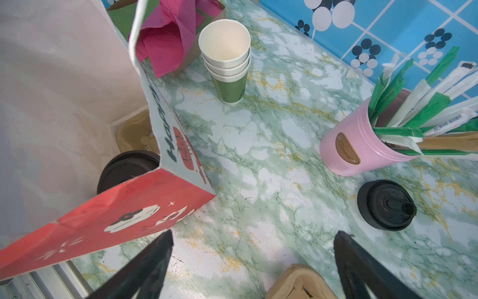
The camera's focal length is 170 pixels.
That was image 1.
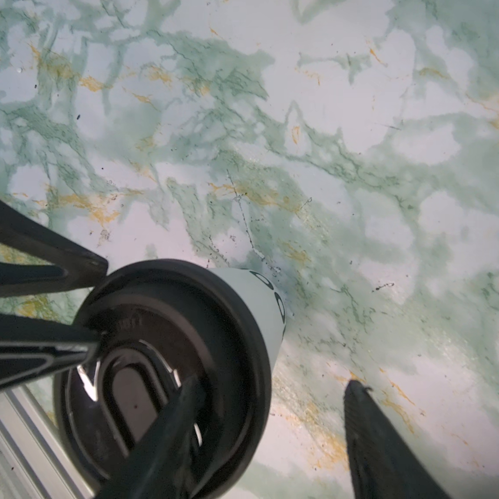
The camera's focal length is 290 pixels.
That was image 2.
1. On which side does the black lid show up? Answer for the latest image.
Left
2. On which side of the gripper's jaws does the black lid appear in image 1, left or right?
Right
